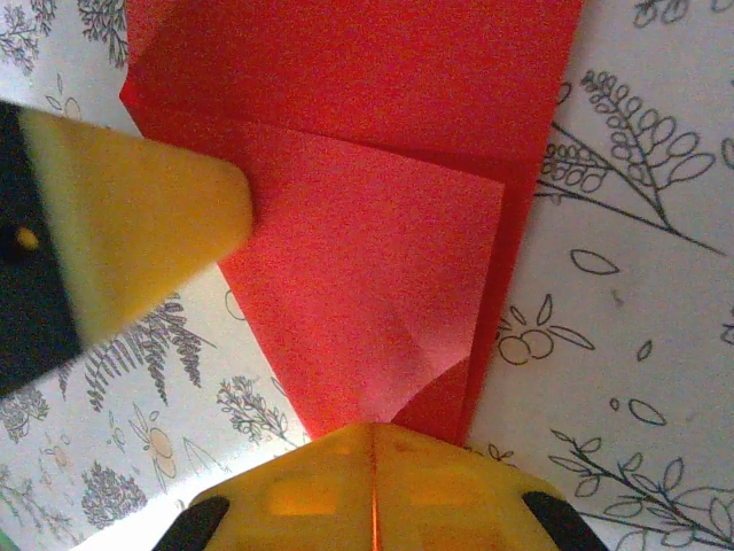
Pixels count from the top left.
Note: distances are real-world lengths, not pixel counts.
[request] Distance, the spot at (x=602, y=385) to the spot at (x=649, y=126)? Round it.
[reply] Approx. 4 centimeters.
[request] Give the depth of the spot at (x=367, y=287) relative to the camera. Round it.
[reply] Approx. 8 centimeters.
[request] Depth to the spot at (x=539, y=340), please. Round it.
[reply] Approx. 7 centimeters.
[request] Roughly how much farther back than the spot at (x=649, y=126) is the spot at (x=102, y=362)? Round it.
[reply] Approx. 9 centimeters.
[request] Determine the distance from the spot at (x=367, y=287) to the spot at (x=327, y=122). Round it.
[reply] Approx. 3 centimeters.
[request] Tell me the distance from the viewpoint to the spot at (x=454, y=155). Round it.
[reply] Approx. 7 centimeters.
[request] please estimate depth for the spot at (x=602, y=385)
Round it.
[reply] Approx. 7 centimeters.
